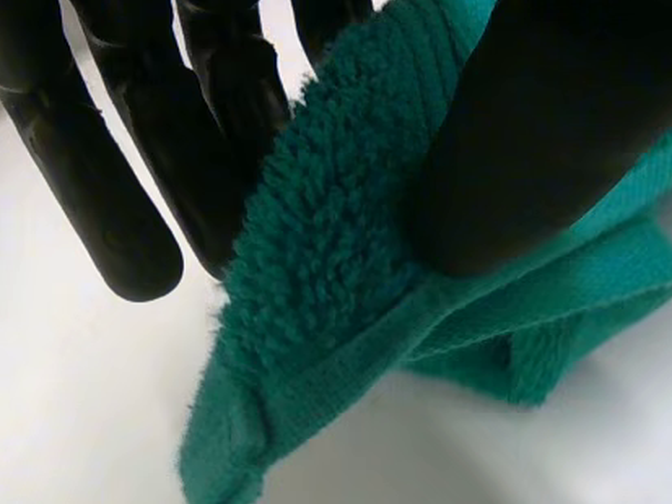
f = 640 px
Prompt: How far apart, point to point, are the spot at (441, 412) and the spot at (347, 438)? (in cm) Reply in plain English.
Response: My estimate is 3.4 cm.

Prompt: How far is it from the spot at (157, 475) over to the spot at (492, 449)? (in cm) Reply in plain English.
Response: ~12.9 cm

Prompt: Quick one: the spot at (31, 212) nearer the lens than the spot at (157, 475)?
Response: no

